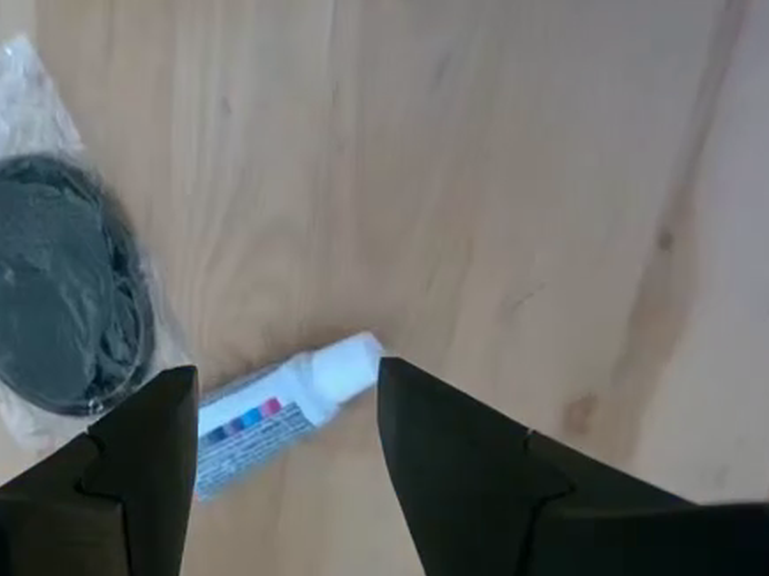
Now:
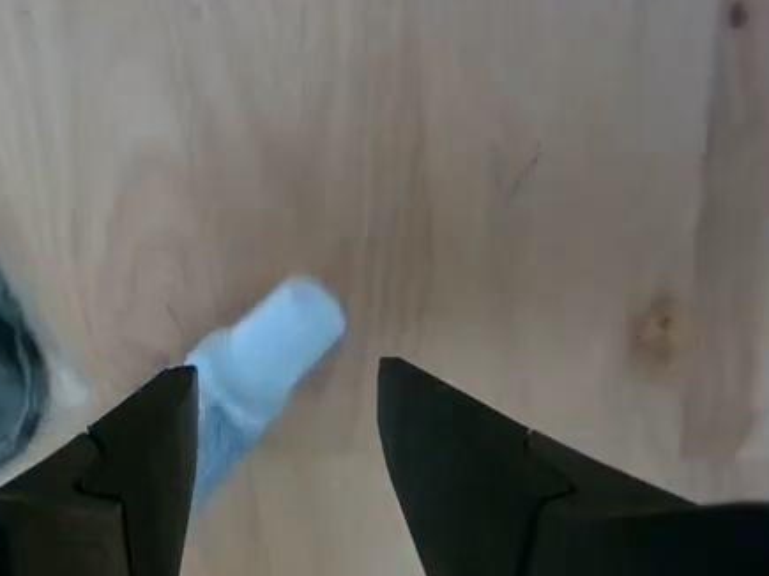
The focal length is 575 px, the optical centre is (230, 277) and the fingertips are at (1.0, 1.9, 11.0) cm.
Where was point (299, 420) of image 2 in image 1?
[344, 427]
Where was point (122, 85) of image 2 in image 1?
[279, 176]
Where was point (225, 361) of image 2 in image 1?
[306, 372]
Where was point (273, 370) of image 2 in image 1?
[337, 386]
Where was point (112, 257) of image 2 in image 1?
[234, 281]
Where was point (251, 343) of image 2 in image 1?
[326, 365]
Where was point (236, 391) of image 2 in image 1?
[312, 396]
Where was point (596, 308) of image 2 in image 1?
[545, 392]
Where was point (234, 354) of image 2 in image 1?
[313, 369]
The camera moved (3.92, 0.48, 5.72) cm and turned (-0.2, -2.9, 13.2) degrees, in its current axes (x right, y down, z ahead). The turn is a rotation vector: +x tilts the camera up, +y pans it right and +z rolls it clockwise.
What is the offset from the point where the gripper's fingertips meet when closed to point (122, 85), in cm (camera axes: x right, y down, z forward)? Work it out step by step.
Same point in image 1: (279, 176)
Lens distortion: small
Corrected for the turn = (279, 176) rotated by (0.2, 2.9, -13.2) degrees = (283, 162)
Shift in x = 283 - 122 = 161 px
Pixels from centre = 283 - 230 = 53 px
Depth = (focal length * move right - pixels from centre * move ahead) / shift = (575 * 3.92 - 53 * 5.72) / 161 = (2254 - 303.16) / 161 = 1950.84 / 161 = 12.1 cm
Right of the camera = (x - centre x) * depth / focal length = (122 - 230) * 12.1 / 575 = -2.3 cm
Down from the camera = (y - centre y) * depth / focal length = (85 - 277) * 12.1 / 575 = -4.0 cm
Offset = (right, down, depth) - fingertips = (-2.3, -4.0, 12.1) - (1.0, 1.9, 11.0) = (-3.3, -5.9, 1.1) cm
Between the fingers? no
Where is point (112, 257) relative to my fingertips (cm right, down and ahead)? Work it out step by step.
Same point in image 1: (234, 281)
Lens distortion: small
Corrected for the turn = (234, 281) rotated by (0.2, 2.9, -13.2) degrees = (263, 275)
Shift in x = 263 - 112 = 151 px
Pixels from centre = 263 - 230 = 33 px
Depth = (focal length * move right - pixels from centre * move ahead) / shift = (575 * 3.92 - 33 * 5.72) / 151 = (2254 - 188.76) / 151 = 2065.24 / 151 = 13.7 cm
Right of the camera = (x - centre x) * depth / focal length = (112 - 230) * 13.7 / 575 = -2.8 cm
Down from the camera = (y - centre y) * depth / focal length = (257 - 277) * 13.7 / 575 = -0.5 cm
Offset = (right, down, depth) - fingertips = (-2.8, -0.5, 13.7) - (1.0, 1.9, 11.0) = (-3.8, -2.4, 2.7) cm
Between the fingers? no
